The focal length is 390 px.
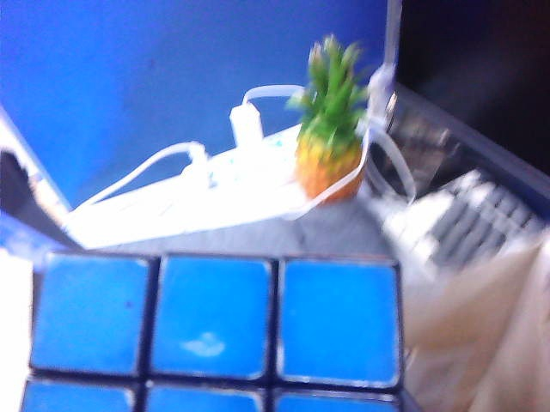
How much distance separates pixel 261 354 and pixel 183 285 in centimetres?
1.8

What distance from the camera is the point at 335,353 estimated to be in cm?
6.5

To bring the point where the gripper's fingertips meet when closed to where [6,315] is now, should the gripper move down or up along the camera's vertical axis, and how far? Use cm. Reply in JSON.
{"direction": "down", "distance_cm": 10.1}

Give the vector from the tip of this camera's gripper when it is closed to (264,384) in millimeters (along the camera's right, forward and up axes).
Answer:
(6, -33, 8)

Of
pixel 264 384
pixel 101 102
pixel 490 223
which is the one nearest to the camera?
pixel 264 384

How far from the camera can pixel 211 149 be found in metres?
0.642

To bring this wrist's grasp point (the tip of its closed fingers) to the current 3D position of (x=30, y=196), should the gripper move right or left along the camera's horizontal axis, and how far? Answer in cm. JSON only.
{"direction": "left", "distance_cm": 10.7}

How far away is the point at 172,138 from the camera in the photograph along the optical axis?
602 mm

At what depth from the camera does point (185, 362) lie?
64mm

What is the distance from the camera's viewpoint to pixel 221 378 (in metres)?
0.063

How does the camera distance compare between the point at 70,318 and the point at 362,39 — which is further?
the point at 362,39

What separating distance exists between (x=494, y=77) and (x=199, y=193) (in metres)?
0.415

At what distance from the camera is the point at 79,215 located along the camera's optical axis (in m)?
0.614

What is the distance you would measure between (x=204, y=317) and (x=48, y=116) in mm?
548

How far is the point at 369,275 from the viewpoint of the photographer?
0.071 metres

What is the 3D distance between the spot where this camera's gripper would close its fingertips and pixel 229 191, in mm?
499

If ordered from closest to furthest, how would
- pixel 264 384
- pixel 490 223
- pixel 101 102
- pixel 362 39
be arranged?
pixel 264 384 → pixel 490 223 → pixel 101 102 → pixel 362 39

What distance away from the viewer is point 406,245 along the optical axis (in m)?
0.478

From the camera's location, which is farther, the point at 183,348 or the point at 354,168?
the point at 354,168

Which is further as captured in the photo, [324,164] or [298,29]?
[298,29]

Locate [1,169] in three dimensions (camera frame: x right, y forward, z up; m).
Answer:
(-0.127, 0.178, 0.016)

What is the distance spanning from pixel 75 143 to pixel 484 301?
1.797 feet

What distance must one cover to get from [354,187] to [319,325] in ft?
1.594

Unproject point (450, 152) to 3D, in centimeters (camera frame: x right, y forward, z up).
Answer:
(21.4, 49.3, 6.6)

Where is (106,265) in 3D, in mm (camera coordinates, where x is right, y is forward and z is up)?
(-32, 72, -11)

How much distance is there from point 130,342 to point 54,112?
54.2 cm

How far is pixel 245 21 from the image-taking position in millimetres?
541
